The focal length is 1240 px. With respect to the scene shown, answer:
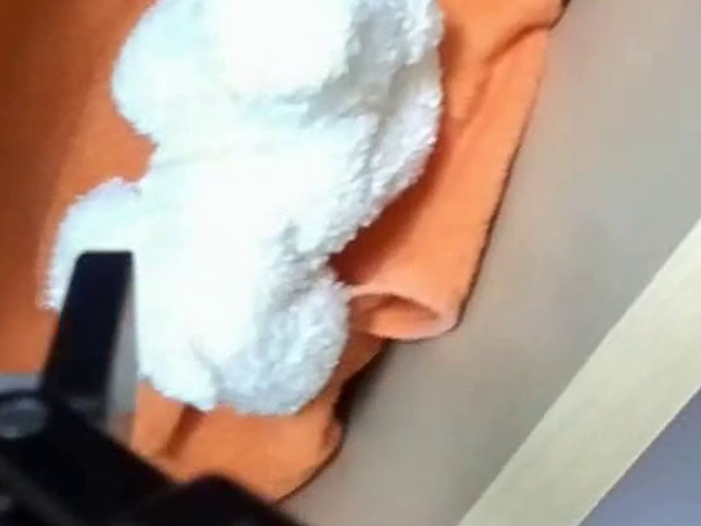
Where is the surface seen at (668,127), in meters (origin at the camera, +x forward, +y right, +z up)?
(0.311, 0.077, 0.034)

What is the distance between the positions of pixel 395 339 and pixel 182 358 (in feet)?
0.381

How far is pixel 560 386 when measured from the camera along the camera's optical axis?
0.313m

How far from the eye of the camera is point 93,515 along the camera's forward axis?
9.6 cm

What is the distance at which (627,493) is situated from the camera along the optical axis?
37.80 inches

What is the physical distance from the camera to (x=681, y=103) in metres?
0.309

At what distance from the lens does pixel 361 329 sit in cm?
42.9

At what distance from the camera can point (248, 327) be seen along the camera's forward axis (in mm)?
374

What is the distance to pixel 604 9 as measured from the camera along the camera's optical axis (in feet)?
1.279

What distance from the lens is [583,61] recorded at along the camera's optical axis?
38.8 cm

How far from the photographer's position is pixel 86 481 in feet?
0.343

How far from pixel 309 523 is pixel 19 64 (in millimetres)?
206

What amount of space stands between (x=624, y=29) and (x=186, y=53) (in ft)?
0.422

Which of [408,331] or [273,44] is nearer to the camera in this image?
[273,44]

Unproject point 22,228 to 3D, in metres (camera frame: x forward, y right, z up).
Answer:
(0.466, -0.126, 0.013)

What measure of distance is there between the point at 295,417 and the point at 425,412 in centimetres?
7.3

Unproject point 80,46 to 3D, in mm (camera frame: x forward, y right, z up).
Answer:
(410, -92, 74)

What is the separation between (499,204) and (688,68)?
112 mm

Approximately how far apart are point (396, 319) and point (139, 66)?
0.125 meters
